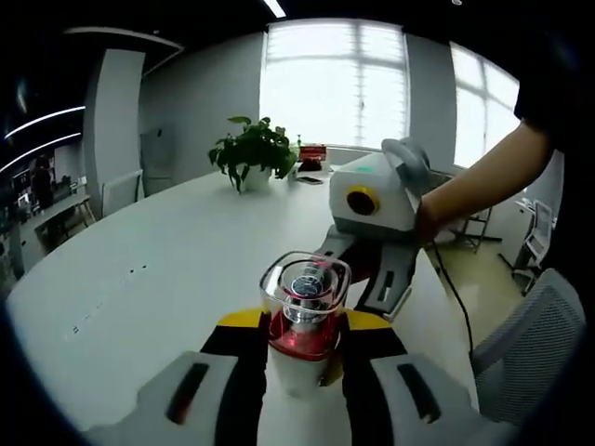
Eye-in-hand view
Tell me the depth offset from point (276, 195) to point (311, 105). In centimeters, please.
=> 121.7cm
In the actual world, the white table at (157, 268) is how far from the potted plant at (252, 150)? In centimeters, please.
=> 56.0cm
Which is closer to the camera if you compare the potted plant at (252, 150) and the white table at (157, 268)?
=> the white table
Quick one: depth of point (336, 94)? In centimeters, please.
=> 190.0cm
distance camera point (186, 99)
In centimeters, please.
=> 211.5cm
